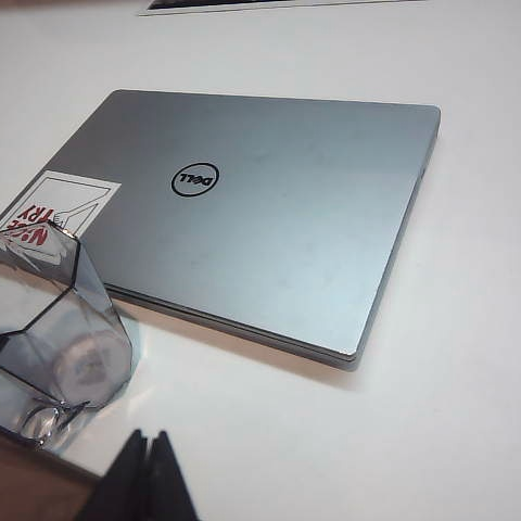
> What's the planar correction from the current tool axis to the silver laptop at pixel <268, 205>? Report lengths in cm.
Right 5.5 centimeters; down 7.3 centimeters
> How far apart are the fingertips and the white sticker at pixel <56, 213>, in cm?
Around 35.1 centimeters
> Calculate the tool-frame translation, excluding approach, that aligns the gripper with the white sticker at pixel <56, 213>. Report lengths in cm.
Left 11.7 centimeters; down 10.5 centimeters
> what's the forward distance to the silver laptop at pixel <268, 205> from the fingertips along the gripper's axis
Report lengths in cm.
Around 26.6 centimeters
